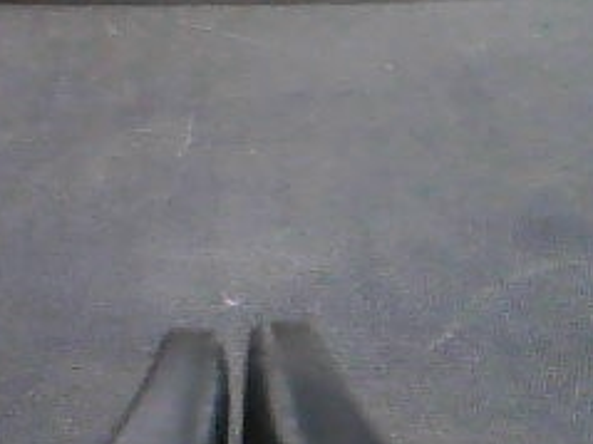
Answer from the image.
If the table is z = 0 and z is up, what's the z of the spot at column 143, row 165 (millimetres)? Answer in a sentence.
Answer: The spot at column 143, row 165 is 0 mm above the table.
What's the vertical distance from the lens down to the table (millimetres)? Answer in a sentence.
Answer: The camera is 252 mm above the table.
